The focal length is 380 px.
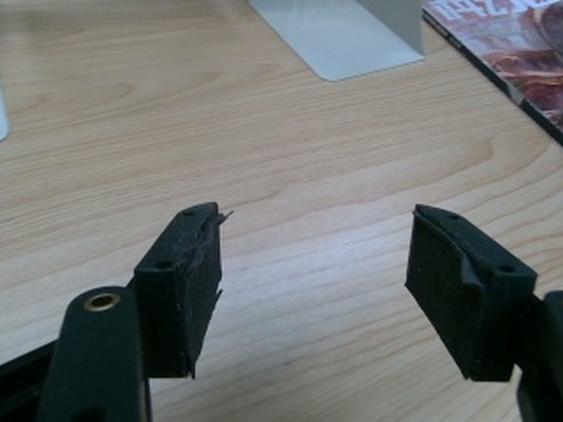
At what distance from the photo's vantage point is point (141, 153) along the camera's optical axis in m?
0.18

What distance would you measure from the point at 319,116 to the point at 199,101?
66 mm

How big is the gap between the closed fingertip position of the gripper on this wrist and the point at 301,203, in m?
0.06

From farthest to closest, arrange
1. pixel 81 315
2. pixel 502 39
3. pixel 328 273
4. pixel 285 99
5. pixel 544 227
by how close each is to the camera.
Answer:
pixel 502 39
pixel 285 99
pixel 544 227
pixel 328 273
pixel 81 315

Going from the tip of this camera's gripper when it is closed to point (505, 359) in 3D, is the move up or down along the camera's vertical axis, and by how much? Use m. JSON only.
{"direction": "down", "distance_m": 0.025}

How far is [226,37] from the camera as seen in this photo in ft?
0.82

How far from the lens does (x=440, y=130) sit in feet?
0.72

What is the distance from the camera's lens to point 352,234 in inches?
6.63

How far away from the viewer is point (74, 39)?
0.742 feet

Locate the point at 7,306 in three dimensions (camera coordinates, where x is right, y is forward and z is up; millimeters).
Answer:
(-95, 131, -33)

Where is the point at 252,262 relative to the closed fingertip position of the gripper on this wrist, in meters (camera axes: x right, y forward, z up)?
(-0.021, 0.042, -0.019)

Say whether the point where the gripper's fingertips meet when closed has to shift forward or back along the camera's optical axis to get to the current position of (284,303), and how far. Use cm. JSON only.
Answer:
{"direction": "forward", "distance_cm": 3.4}

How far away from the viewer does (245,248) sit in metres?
0.16

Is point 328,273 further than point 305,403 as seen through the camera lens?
Yes

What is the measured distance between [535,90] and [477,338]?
0.802ft

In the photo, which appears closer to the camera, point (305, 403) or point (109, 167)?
point (305, 403)

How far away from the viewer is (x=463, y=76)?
0.851ft

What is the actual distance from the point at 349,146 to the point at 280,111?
0.04 metres

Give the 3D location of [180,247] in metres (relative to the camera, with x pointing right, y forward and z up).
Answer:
(-0.020, 0.075, -0.007)

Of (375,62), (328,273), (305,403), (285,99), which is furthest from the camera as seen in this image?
(375,62)

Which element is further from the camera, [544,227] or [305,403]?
[544,227]

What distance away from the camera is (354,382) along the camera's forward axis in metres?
0.13

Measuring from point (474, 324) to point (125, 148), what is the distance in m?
0.16

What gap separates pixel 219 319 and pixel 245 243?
0.111 ft

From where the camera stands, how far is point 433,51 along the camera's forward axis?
275 mm

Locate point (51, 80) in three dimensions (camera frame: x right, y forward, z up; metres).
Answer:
(-0.123, 0.203, 0.070)

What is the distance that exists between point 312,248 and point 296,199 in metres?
0.03
